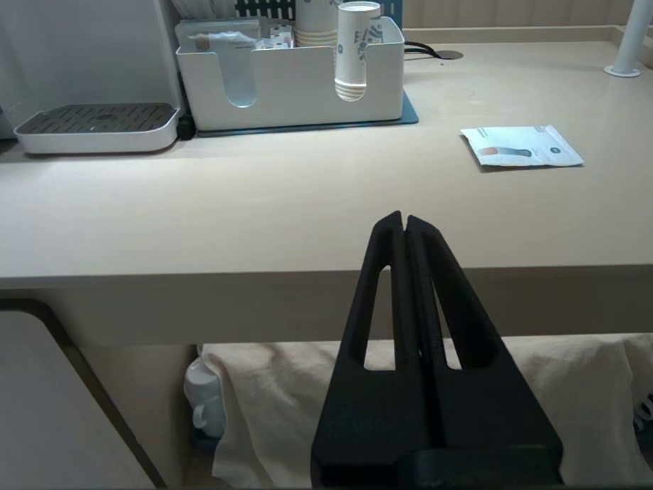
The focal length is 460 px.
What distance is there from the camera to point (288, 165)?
0.548 m

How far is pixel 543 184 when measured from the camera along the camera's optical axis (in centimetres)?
48.6

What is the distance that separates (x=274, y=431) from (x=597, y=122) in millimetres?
656

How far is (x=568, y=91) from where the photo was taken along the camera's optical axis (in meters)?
0.690

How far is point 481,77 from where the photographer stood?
0.752 meters

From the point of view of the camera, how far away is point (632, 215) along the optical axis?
0.432 meters

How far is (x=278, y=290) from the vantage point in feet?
1.363

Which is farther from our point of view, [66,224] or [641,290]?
[66,224]

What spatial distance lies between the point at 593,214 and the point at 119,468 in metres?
0.657

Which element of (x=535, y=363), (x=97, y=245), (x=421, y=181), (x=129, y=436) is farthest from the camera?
(x=535, y=363)

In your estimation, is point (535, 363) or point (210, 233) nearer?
point (210, 233)

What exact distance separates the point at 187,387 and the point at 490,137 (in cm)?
56.1

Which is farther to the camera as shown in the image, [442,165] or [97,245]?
[442,165]

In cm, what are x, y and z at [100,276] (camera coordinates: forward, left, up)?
(41.8, 19.5, -2.8)

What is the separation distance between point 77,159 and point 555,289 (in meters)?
0.562

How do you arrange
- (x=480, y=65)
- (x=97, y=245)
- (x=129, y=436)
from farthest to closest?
(x=480, y=65), (x=129, y=436), (x=97, y=245)

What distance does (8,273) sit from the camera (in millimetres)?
429

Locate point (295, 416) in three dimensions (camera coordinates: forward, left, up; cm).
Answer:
(72.7, 4.8, -26.9)

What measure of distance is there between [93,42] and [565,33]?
83.2 cm

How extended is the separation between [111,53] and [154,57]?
0.055 meters

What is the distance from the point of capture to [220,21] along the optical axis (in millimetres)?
579

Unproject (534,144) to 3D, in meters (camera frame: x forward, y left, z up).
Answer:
(0.549, -0.254, 0.123)

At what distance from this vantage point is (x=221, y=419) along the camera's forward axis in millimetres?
730
